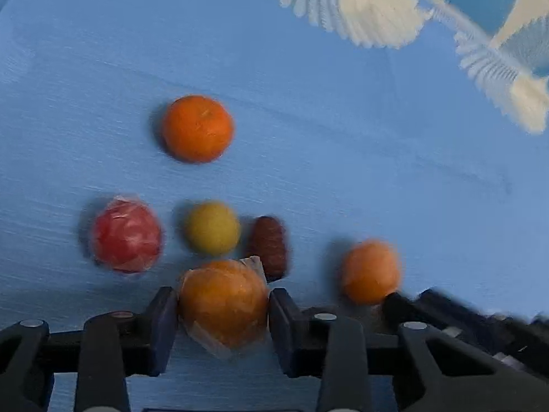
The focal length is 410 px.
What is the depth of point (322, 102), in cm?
28.9
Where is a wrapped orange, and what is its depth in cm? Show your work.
Position in the image: (224, 304)
Edge pixels: (220, 260), (229, 350)
Apparent size = sqrt((229 - 220)^2 + (350 - 260)^2) = 90 px
True size: about 3.3 cm
Depth = focal length * true size / apparent size = 410 * 3.3 / 90 = 15.0 cm
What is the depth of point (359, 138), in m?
0.288
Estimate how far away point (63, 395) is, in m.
0.144
